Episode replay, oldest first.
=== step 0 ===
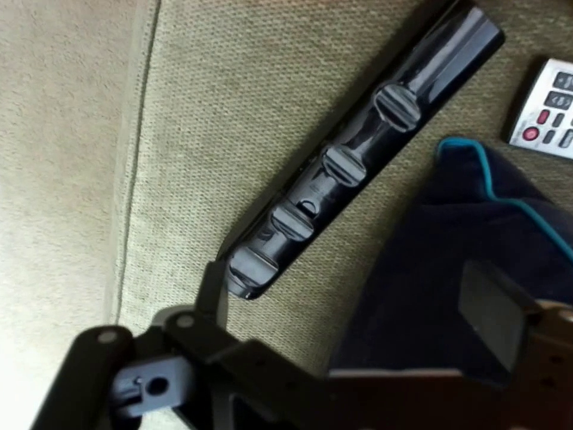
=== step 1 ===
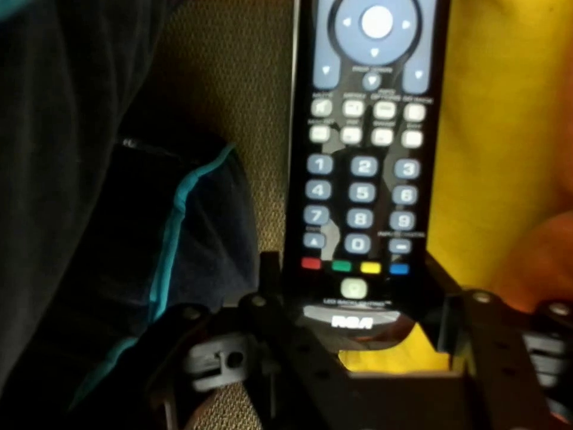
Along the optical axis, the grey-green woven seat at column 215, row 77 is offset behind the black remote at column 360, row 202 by 9 centimeters.
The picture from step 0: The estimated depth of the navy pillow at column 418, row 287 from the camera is 24 centimeters.
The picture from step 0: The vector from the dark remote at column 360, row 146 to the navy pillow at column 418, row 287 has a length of 9 centimeters.
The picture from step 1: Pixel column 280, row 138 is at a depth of 26 centimeters.
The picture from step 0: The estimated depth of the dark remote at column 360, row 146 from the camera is 26 centimeters.
